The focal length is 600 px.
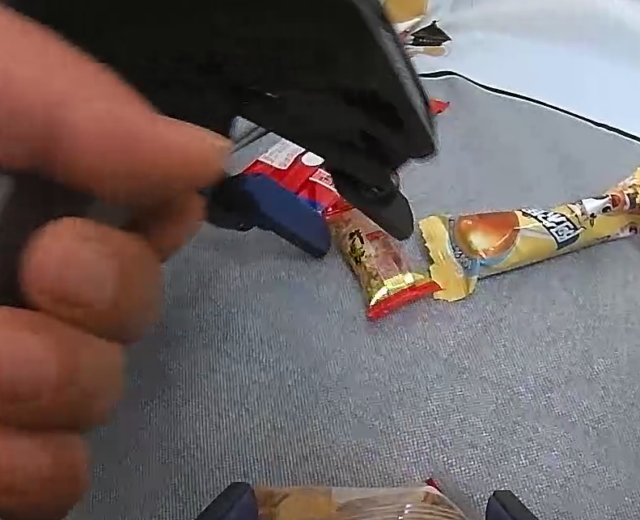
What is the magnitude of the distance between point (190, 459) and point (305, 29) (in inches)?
5.78

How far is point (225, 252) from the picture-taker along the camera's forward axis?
283mm

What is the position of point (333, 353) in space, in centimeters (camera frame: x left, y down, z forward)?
(-0.5, 3.6, 23.3)

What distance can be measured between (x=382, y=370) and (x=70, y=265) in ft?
0.505

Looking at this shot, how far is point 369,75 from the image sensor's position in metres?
0.157

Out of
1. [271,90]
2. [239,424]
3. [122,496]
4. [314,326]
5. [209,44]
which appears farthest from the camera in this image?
[314,326]

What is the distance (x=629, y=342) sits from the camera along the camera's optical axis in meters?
0.223

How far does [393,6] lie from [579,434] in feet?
1.121

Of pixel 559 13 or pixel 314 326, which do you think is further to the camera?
pixel 559 13

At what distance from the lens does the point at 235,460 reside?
202 mm

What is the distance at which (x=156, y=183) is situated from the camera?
0.101 meters

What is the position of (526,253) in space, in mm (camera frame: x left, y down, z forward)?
(-86, -4, 244)

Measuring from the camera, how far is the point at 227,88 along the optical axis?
0.543ft

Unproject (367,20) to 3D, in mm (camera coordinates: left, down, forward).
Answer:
(-11, -59, 140)

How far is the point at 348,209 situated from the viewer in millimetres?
277

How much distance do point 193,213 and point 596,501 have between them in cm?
15.8

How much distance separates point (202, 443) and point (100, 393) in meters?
0.121

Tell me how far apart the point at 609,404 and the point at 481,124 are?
0.641ft

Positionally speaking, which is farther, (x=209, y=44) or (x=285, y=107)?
(x=285, y=107)

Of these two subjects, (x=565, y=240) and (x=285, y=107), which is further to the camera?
(x=565, y=240)

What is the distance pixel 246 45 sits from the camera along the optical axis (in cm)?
14.7

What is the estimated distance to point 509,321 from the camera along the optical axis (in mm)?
236

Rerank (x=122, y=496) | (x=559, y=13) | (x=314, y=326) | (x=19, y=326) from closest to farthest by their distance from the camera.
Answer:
1. (x=19, y=326)
2. (x=122, y=496)
3. (x=314, y=326)
4. (x=559, y=13)
